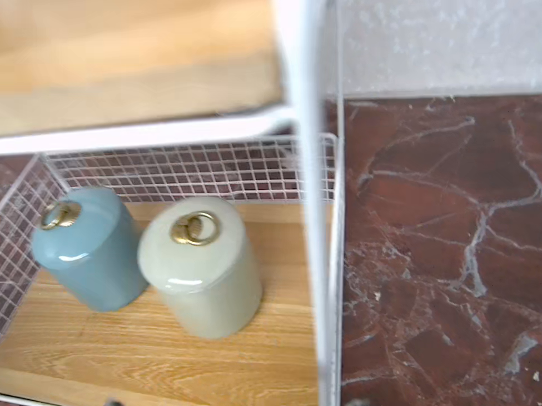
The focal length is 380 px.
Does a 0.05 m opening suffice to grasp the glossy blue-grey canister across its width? No
